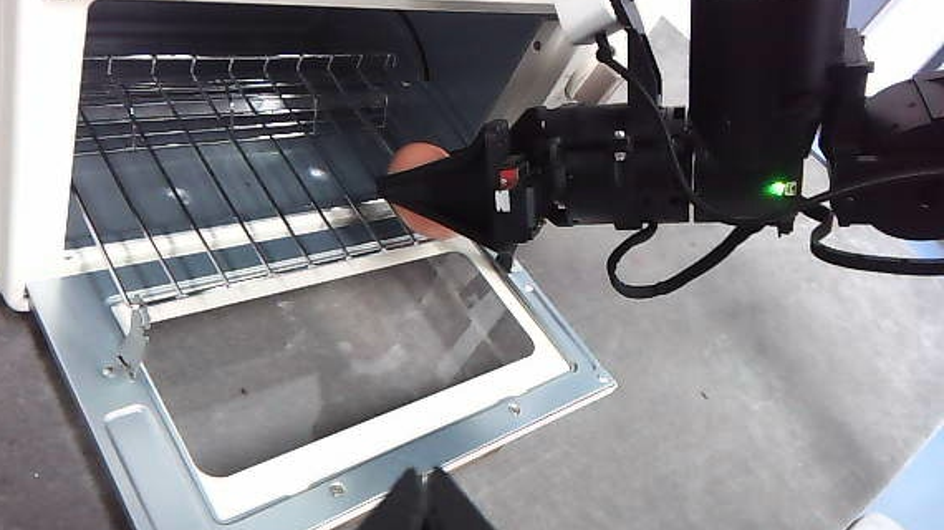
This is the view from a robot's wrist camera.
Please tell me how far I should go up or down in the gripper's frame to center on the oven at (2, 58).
up: 6.0 centimetres
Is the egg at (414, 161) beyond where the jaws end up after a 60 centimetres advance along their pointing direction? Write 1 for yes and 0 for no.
0
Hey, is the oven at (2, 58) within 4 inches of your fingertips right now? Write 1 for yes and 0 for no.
0
